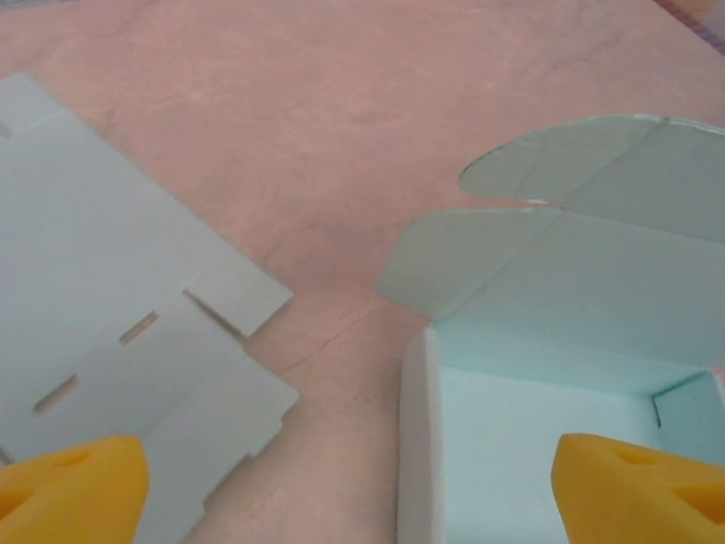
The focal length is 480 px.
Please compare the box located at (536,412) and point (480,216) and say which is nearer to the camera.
point (480,216)
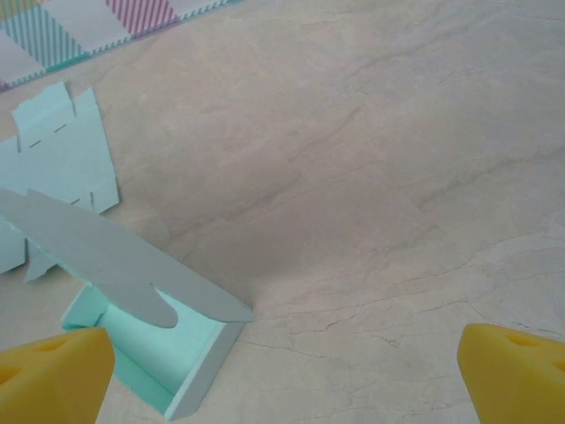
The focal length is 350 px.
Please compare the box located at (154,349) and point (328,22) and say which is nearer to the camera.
box located at (154,349)
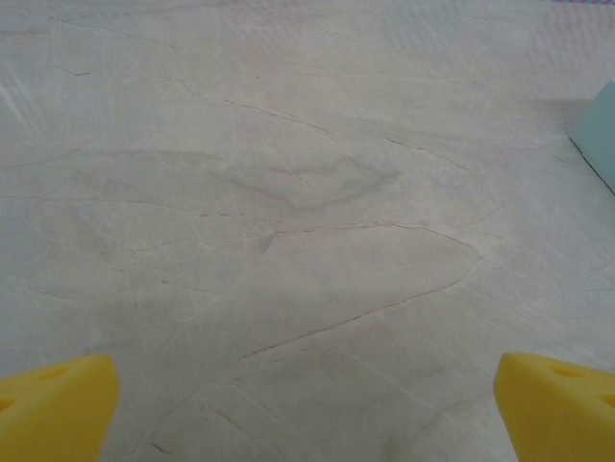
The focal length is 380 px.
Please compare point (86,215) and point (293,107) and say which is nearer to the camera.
point (86,215)
